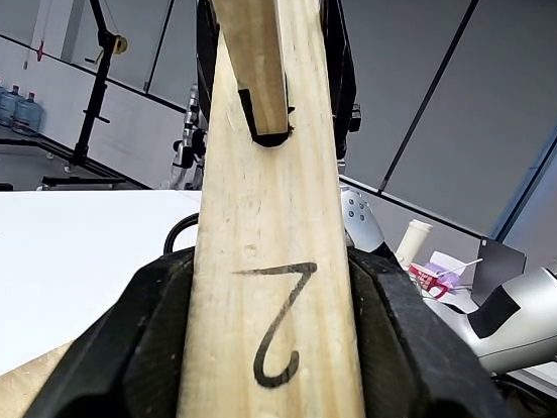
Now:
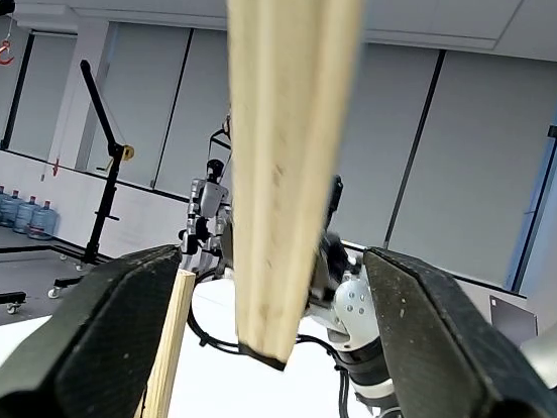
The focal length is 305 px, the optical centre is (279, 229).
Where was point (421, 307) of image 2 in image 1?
on the gripper
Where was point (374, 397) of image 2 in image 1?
hidden
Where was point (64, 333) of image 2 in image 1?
on the gripper
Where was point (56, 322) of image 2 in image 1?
on the gripper
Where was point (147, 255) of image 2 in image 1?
on the gripper
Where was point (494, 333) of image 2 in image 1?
on the gripper
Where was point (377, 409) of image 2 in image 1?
hidden
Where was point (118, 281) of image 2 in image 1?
on the gripper
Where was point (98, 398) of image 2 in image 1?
on the gripper
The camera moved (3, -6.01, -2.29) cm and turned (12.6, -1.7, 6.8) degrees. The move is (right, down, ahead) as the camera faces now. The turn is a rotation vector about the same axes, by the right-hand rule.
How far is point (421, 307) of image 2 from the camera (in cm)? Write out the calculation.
Match in image 1: it moves with the camera, so can't triangulate
Depth by eye ≈ 6.7 cm
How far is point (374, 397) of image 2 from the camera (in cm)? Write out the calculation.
Match in image 1: hidden, so can't triangulate
Depth by eye ≈ 27.3 cm
